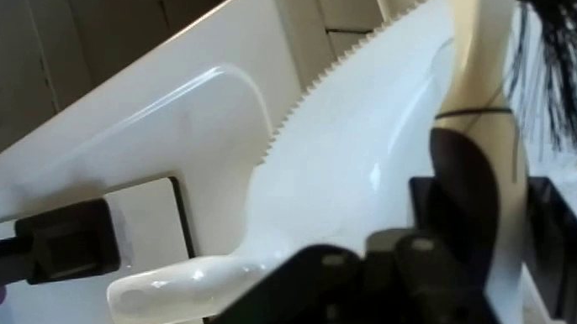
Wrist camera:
Please compute the straight-line distance between point (381, 63) and point (138, 173). Report lengths in centimeters. -> Roughly 27.2 centimetres
Tell me the distance from the camera to point (341, 310). Report lengths in centimeters. -> Roughly 11.3 centimetres
Say the depth of the white dustpan seen at (344, 159). Report lengths in centimeters. -> Roughly 30.7 centimetres
which is nearer, point (177, 209) or point (268, 211) -> Point (268, 211)
Is point (83, 14) less than 250 centimetres out from the lens? Write 1 for yes and 0 for no. -> 1
distance from camera to point (383, 190)? Report lengths in centimeters. -> Roughly 31.8 centimetres
